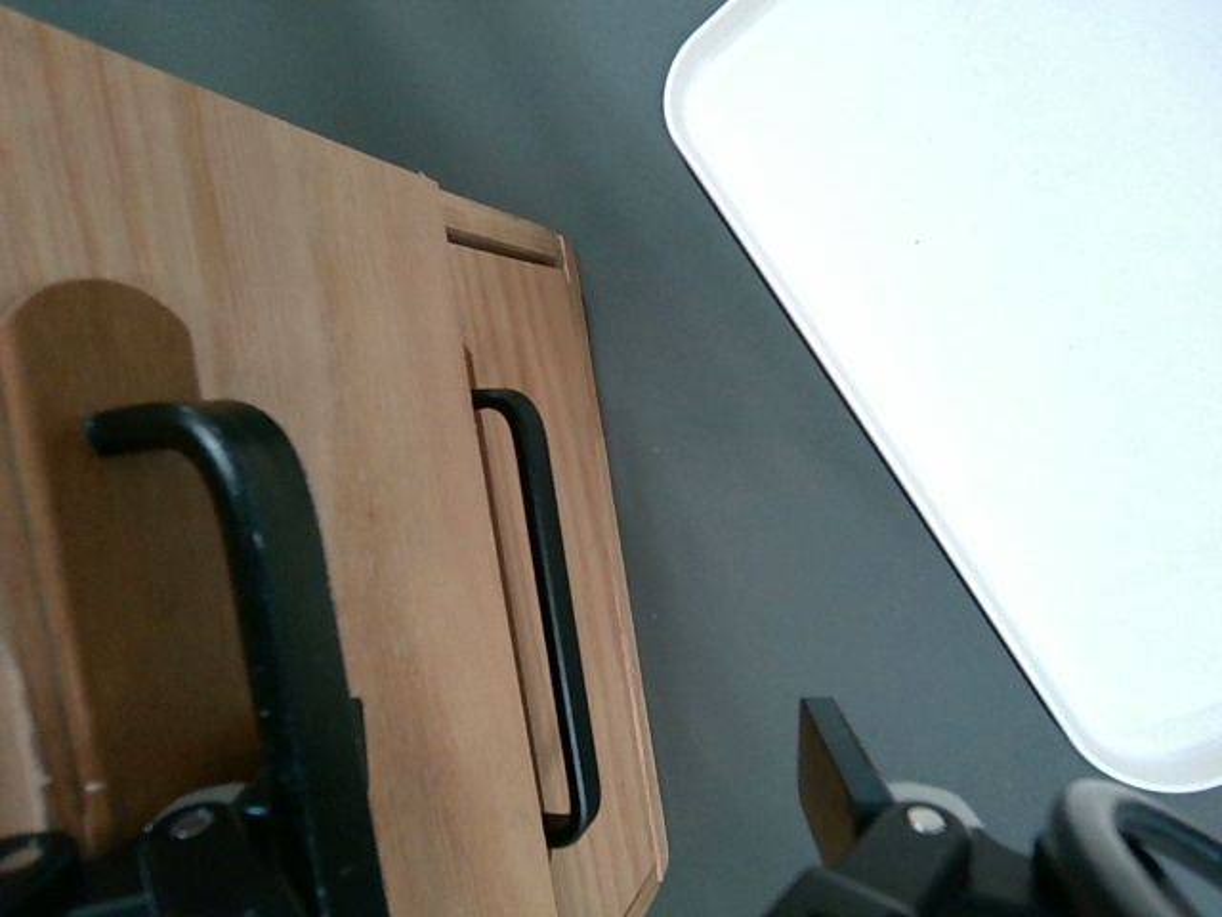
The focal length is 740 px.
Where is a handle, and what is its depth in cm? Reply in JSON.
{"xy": [520, 411], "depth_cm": 25.7}
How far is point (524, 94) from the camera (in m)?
0.380
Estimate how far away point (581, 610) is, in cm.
34.2
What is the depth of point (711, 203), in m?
0.350
